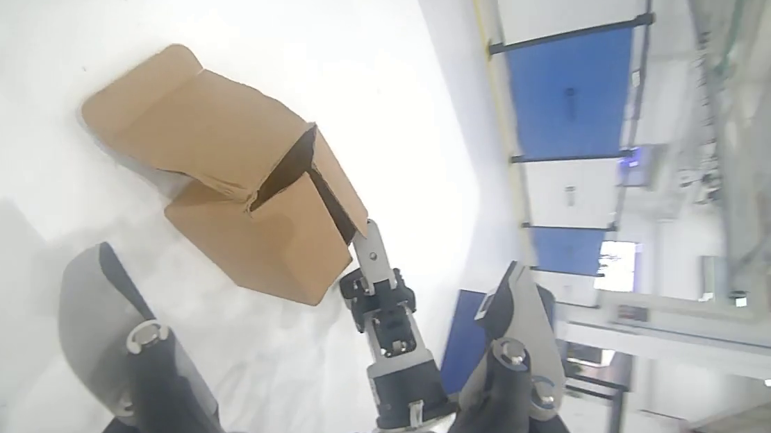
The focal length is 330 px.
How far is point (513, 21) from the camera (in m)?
2.604
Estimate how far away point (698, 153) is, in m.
4.292
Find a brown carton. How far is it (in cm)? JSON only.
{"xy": [271, 206], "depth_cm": 16.6}
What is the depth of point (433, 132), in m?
0.531
